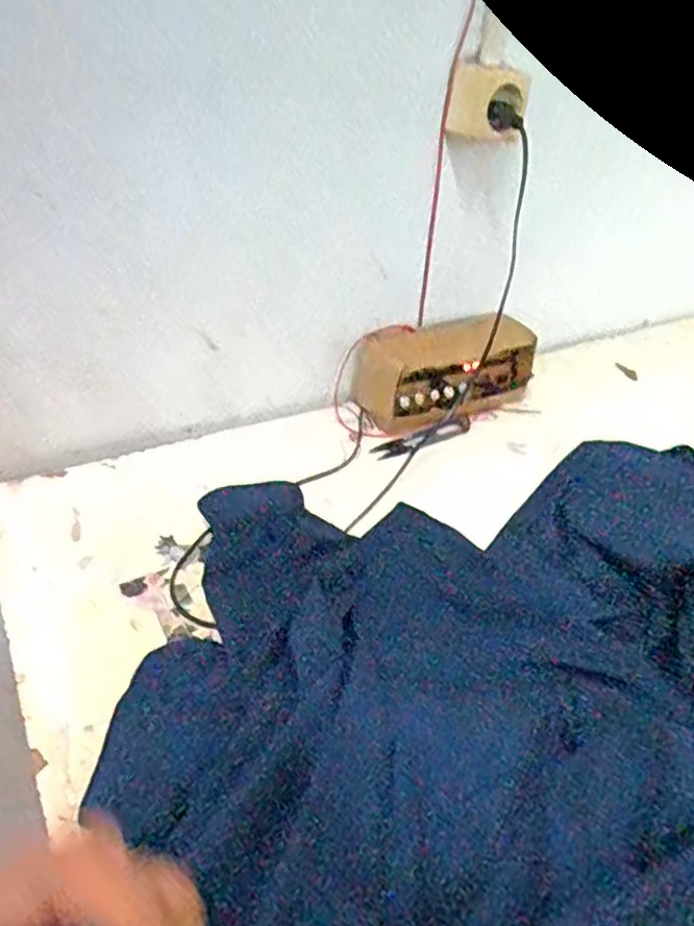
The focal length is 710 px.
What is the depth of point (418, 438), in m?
0.722
